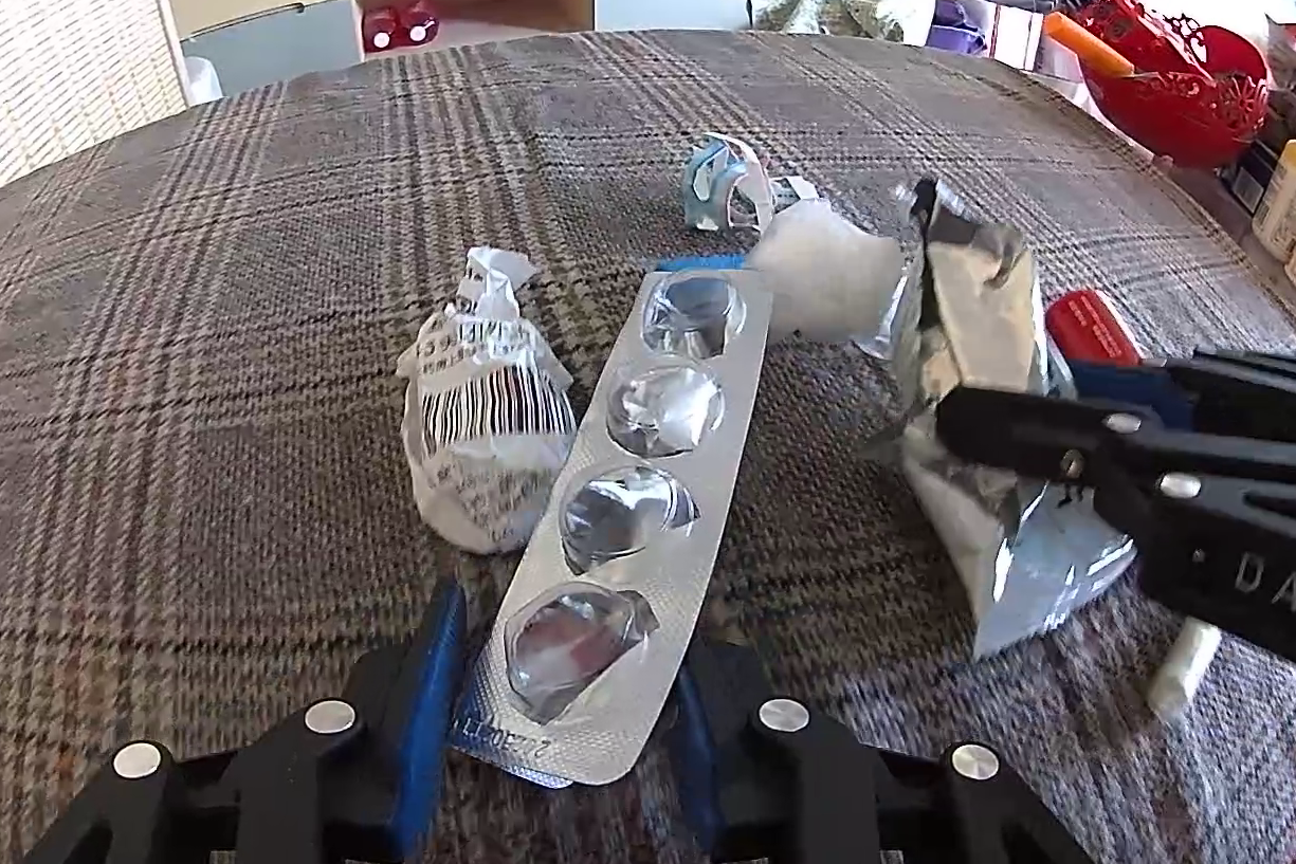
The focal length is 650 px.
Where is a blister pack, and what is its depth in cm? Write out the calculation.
Pixel: (633, 520)
Edge pixels: (554, 488), (714, 558)
Apparent size = sqrt((714 - 554)^2 + (558 - 488)^2) = 175 px
Actual size ≈ 3.0 cm
Distance from the camera = focal length * actual size / apparent size = 650 * 3.0 / 175 = 11.1 cm
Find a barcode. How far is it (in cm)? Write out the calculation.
Pixel: (485, 415)
Edge pixels: (423, 421), (561, 394)
Apparent size = sqrt((561 - 423)^2 + (421 - 394)^2) = 141 px
Actual size ≈ 3.0 cm
Distance from the camera = focal length * actual size / apparent size = 650 * 3.0 / 141 = 13.8 cm
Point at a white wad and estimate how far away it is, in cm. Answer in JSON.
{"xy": [823, 267], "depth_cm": 14.4}
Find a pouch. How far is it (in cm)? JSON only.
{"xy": [982, 341], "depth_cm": 11.6}
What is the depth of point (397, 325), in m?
0.181
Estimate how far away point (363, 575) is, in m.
0.131
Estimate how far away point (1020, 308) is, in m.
0.112
